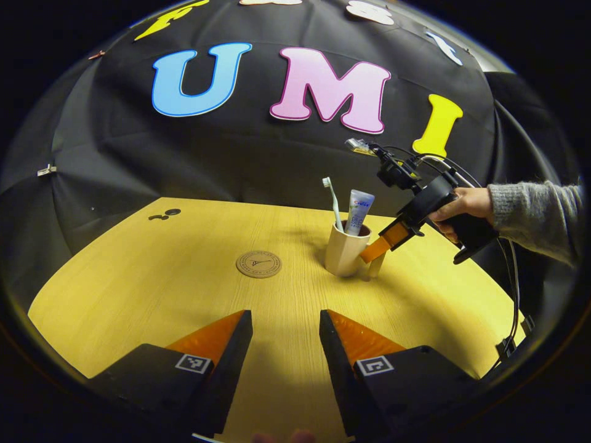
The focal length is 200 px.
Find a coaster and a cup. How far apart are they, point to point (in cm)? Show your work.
Coaster: pixel (258, 264), depth ≈ 38.6 cm
Cup: pixel (346, 248), depth ≈ 34.5 cm
Gap across the image ≈ 17.1 cm
Depth gap = 38.6 − 34.5 = 4.1 cm
Distance = √(gap across the image² + depth gap²) = √(17.1² + 4.1²) = 17.6 cm
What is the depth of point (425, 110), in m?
0.44
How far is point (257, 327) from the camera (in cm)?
24.7
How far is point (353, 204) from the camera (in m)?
0.34
